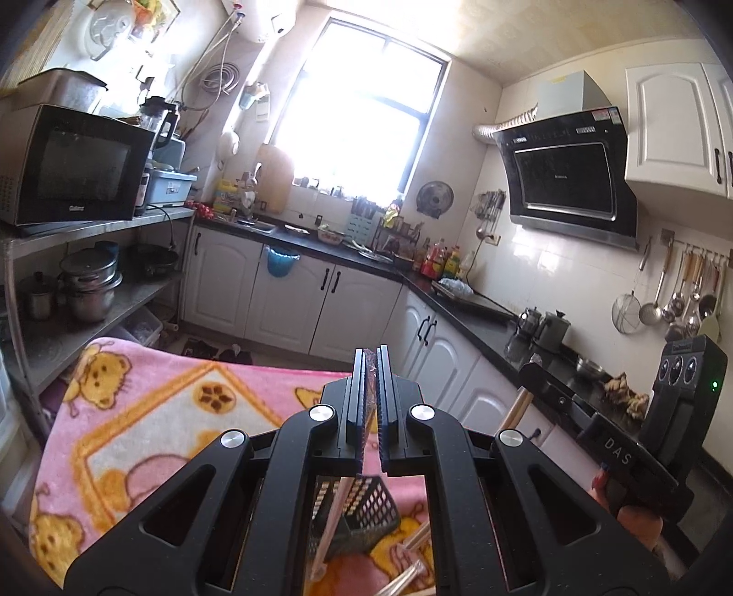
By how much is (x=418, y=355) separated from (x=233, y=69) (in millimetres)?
1981

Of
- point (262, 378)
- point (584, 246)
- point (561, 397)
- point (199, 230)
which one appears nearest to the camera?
point (561, 397)

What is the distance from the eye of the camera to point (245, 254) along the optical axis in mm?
1415

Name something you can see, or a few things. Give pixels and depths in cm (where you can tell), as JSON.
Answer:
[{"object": "pink cartoon blanket", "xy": [161, 412], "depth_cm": 37.0}, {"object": "dark mesh utensil basket", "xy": [366, 509]}, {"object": "metal shelf", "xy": [92, 224]}]

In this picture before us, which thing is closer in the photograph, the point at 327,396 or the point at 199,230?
the point at 327,396

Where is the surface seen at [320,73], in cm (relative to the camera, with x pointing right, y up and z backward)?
(-35.9, 174.9, -174.2)

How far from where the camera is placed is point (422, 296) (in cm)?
138.6

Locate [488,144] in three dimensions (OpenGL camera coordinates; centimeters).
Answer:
(105.6, 127.5, -202.7)

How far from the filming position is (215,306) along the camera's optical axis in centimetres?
147.4

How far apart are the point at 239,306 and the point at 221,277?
0.20 m

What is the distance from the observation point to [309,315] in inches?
62.94

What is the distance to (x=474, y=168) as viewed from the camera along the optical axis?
2077mm

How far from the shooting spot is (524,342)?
1.04 meters

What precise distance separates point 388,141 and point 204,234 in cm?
152.8

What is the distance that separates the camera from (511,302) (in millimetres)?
1499

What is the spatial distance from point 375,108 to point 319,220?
3.411 feet

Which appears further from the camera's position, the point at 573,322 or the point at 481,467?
the point at 573,322

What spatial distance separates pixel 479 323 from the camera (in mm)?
1093
